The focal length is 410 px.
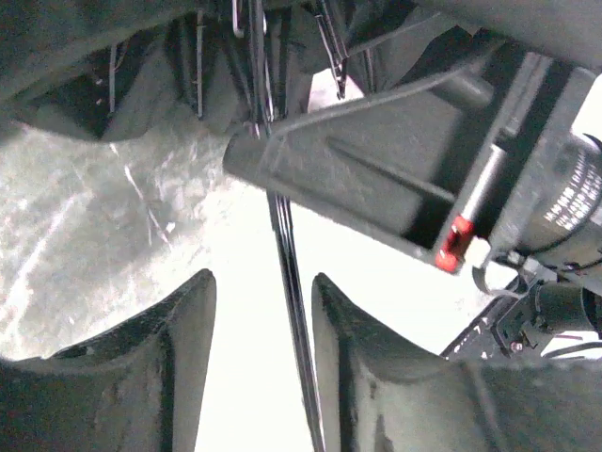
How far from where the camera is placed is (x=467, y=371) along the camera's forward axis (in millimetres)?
35

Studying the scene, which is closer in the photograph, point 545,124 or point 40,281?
point 545,124

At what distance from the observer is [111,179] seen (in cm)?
33.2

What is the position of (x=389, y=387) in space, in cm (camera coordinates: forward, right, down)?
(4.4, 1.0, 1.8)

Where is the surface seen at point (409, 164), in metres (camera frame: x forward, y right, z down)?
(0.152, 0.040, -0.023)

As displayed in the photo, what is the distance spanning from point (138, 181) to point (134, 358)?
0.987 feet

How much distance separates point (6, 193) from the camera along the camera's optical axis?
294 mm

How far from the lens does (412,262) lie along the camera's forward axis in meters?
0.46

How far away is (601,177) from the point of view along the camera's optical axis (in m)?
0.17

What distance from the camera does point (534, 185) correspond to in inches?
5.81

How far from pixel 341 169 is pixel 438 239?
4.2cm

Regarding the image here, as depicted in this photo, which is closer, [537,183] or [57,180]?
[537,183]

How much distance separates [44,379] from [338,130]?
12.3cm

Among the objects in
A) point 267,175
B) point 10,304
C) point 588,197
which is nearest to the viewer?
point 267,175

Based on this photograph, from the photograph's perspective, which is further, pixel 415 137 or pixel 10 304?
pixel 10 304

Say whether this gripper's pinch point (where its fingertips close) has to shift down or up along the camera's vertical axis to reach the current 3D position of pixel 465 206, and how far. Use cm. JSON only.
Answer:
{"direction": "up", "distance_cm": 2.5}

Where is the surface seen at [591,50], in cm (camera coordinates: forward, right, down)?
(13.5, 9.4, -5.7)

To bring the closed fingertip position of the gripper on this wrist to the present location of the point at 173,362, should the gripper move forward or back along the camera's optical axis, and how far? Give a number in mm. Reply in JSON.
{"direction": "back", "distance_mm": 64}

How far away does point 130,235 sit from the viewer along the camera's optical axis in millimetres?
329

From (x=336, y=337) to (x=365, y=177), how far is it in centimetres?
7.7

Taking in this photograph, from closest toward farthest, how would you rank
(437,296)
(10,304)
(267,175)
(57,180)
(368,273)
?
(267,175)
(10,304)
(57,180)
(368,273)
(437,296)

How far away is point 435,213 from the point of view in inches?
5.95

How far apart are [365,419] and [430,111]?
12.3 cm

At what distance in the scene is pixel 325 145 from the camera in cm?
14.6

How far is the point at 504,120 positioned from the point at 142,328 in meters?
0.13

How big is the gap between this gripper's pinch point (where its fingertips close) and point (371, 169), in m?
0.06

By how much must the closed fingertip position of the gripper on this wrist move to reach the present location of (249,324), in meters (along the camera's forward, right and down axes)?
(0.210, -0.032, 0.069)
